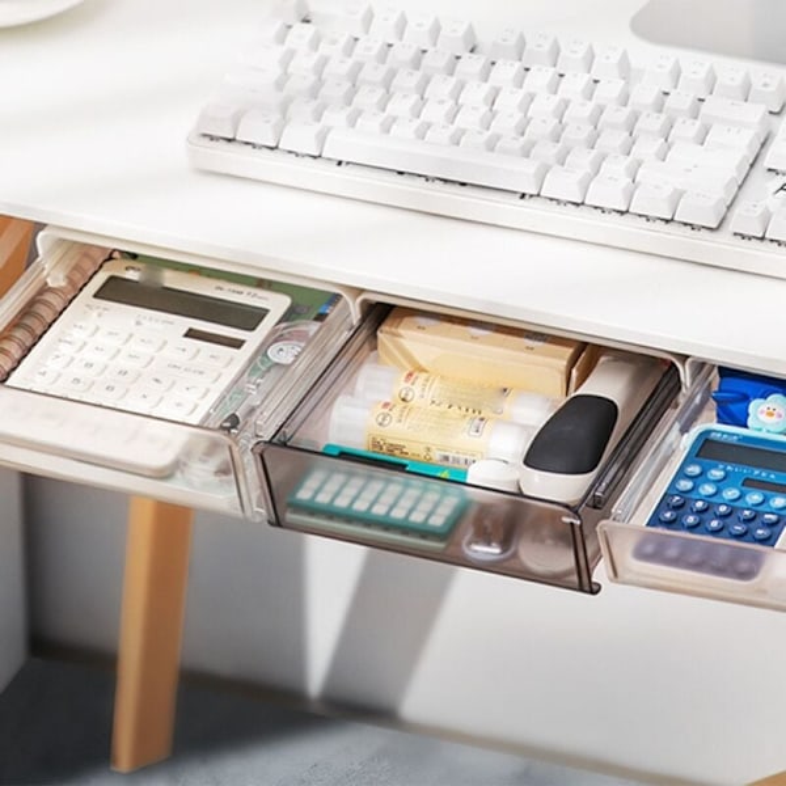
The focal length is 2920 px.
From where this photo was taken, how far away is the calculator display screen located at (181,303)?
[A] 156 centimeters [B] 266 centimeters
A

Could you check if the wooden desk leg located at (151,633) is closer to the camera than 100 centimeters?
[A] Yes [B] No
B

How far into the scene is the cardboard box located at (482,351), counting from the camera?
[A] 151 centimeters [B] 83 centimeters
A

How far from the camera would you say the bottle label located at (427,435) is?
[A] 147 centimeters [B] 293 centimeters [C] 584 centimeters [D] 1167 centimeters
A

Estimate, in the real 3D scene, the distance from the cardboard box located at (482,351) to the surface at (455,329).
3 centimeters.

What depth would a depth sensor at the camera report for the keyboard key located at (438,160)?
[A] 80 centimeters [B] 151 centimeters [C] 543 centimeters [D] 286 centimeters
B

